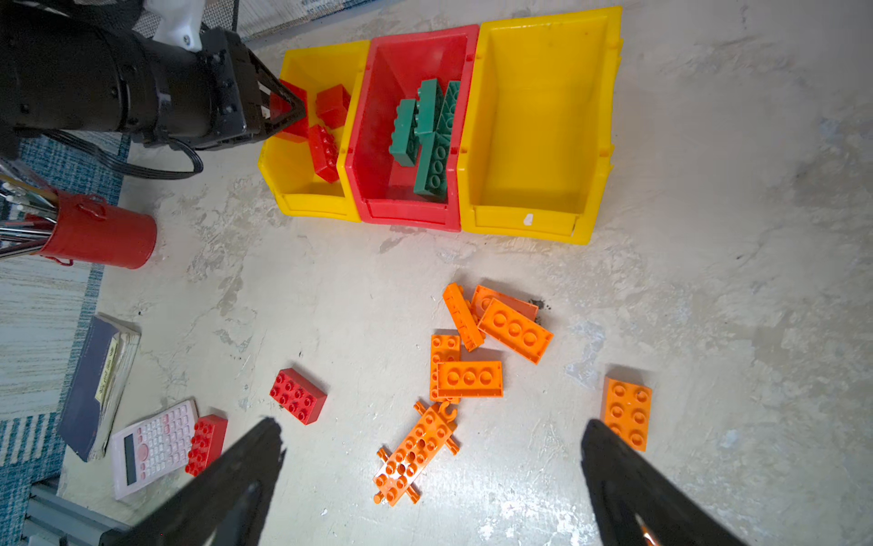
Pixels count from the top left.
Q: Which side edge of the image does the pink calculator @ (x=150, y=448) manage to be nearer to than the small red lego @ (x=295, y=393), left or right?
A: left
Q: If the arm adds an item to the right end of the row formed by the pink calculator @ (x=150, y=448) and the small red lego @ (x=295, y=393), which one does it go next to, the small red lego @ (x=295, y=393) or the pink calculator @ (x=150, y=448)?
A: the small red lego
